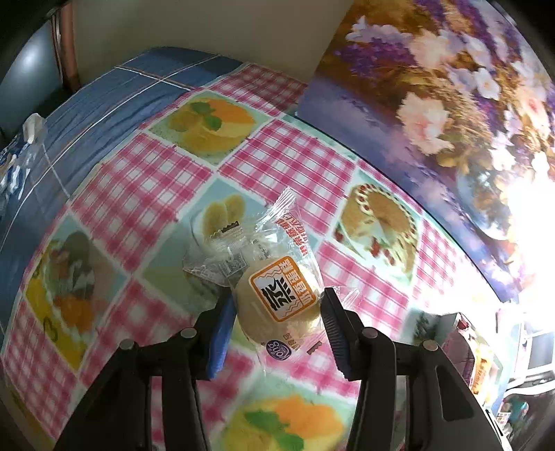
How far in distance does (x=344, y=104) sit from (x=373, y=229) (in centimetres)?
16.0

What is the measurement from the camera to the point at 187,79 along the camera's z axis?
25.4 centimetres

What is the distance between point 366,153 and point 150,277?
285mm

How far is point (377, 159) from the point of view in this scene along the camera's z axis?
25.0 cm

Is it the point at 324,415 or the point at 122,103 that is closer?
the point at 324,415

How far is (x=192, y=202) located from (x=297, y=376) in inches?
6.98

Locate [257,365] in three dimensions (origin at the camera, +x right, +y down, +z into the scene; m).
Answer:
(-0.015, 0.100, 0.145)

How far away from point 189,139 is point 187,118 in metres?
0.043

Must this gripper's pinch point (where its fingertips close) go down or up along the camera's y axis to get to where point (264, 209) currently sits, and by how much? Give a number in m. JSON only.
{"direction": "up", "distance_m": 0.062}

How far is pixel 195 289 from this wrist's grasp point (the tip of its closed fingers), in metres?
0.069

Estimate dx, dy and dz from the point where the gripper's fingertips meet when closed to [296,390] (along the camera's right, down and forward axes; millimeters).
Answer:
(17, 90, 12)

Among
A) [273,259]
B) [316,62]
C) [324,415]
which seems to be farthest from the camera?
[316,62]

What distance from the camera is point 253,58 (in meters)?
0.294

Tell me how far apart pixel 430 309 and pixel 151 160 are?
1.196ft

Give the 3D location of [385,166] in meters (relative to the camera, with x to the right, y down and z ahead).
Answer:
(0.147, -0.098, 0.250)

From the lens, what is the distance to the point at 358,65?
0.578ft

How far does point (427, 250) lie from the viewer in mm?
231

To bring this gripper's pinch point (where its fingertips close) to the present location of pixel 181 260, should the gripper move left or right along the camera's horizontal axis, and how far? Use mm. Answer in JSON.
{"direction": "left", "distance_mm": 78}

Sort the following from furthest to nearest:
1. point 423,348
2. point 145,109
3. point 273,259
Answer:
point 145,109 → point 273,259 → point 423,348

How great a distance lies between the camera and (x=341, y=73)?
7.61 inches

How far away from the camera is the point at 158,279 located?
0.151m

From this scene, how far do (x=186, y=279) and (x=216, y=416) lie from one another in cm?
11.7

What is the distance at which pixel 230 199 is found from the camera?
19.2 centimetres

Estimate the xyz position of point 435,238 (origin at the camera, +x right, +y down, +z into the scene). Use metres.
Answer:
(0.227, 0.001, 0.243)

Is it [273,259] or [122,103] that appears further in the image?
[122,103]

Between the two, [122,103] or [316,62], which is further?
[316,62]

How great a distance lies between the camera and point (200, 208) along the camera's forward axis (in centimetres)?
18.1
